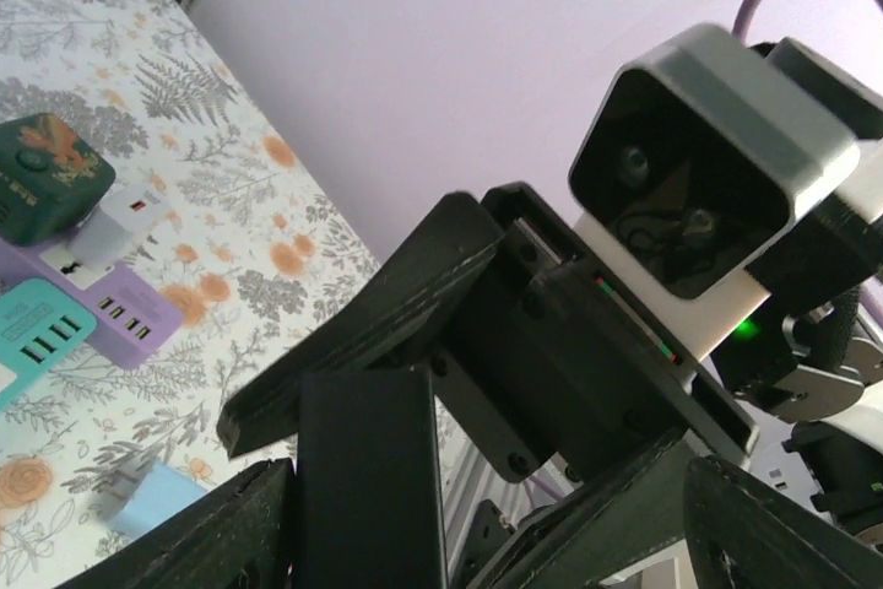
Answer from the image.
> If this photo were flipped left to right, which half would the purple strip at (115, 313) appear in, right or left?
right
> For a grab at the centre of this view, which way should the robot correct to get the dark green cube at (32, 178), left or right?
left
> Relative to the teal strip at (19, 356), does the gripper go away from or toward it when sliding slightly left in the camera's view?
toward
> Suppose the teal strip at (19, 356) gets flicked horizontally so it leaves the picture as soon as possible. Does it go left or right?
left
